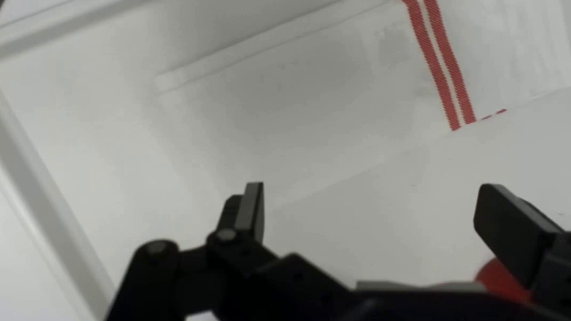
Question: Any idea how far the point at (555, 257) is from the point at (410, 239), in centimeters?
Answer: 27.9 centimeters

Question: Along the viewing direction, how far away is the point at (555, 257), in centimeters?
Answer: 10.0 centimeters

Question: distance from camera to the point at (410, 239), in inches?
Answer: 14.6 inches

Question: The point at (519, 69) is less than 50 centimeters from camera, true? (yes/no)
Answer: Yes

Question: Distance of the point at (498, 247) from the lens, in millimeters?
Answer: 144 millimeters

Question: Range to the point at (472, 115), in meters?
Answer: 0.346 meters

